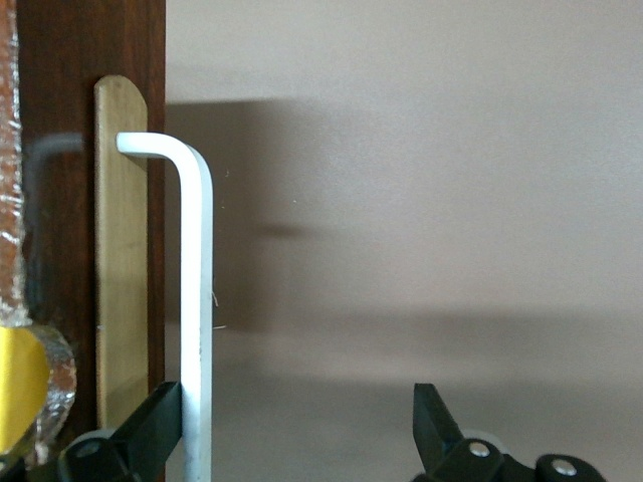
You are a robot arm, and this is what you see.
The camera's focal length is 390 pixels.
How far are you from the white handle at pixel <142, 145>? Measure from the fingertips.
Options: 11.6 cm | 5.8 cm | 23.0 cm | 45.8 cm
11.6 cm
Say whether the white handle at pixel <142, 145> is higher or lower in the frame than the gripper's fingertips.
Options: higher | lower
higher
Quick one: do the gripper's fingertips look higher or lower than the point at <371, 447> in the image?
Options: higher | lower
higher
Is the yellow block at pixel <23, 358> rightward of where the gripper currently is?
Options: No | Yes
No
